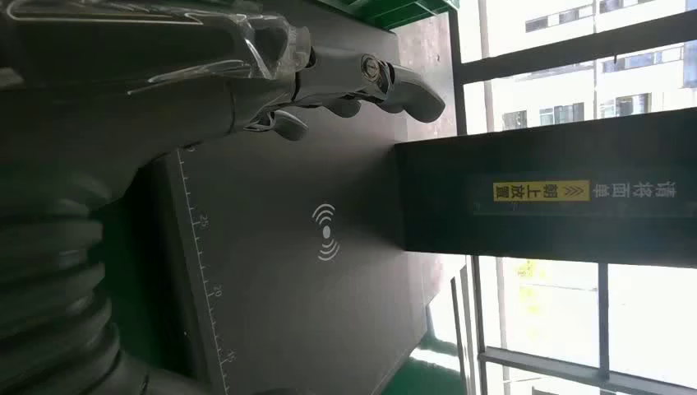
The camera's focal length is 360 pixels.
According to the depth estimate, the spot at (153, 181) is 0.217 meters from the camera.
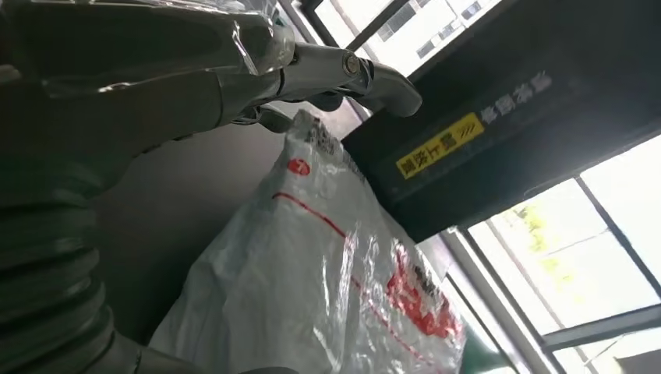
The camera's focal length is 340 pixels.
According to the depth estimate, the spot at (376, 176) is 0.405 meters from the camera.
